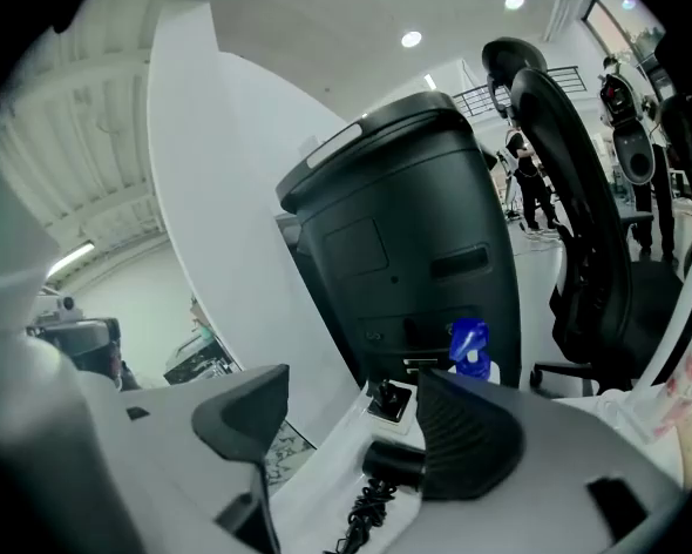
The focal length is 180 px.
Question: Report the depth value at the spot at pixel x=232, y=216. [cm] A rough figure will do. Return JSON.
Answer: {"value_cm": 37}

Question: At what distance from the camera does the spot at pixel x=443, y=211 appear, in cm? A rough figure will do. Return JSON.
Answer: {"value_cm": 31}

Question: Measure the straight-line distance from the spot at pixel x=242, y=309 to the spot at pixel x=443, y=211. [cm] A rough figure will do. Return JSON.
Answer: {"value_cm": 47}

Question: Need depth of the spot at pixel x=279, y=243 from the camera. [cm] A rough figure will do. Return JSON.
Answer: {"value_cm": 45}

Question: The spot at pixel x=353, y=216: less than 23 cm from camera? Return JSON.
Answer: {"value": false}

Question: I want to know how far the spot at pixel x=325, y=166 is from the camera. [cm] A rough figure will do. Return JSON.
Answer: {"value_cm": 33}

